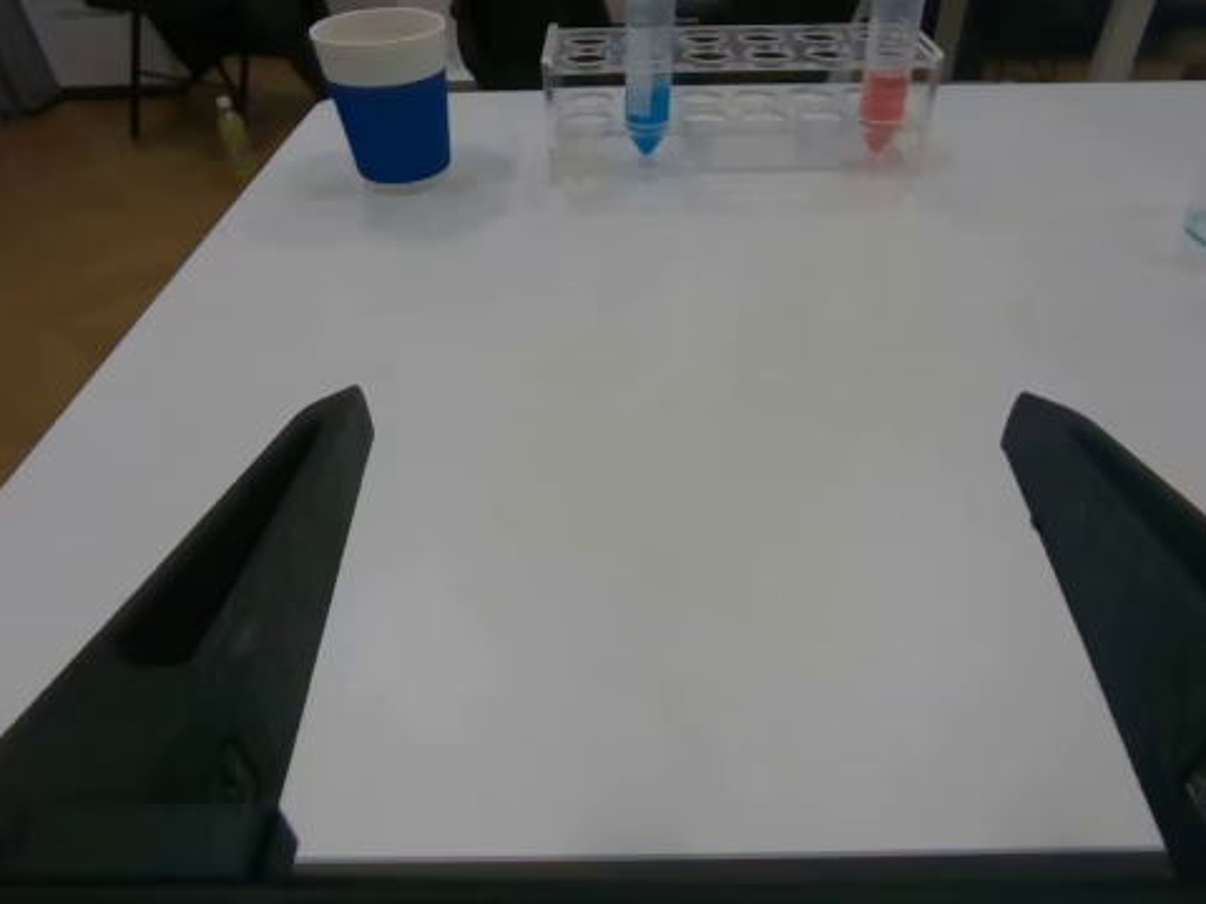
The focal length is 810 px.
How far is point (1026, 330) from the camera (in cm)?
38.6
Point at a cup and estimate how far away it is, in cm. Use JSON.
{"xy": [378, 46], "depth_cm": 43.8}
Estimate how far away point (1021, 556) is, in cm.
28.4
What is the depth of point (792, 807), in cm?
22.1
